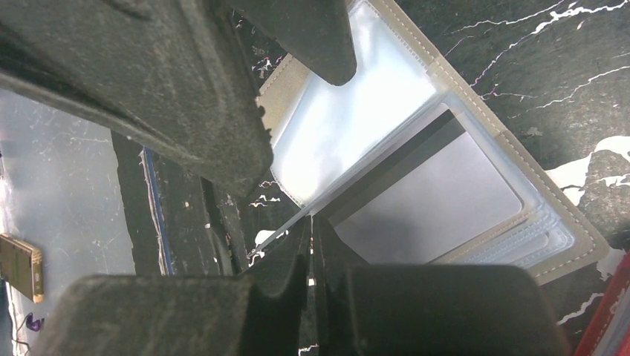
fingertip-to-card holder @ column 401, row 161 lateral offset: 39 mm to the right
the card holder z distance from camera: 138 mm
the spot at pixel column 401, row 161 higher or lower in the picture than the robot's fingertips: higher
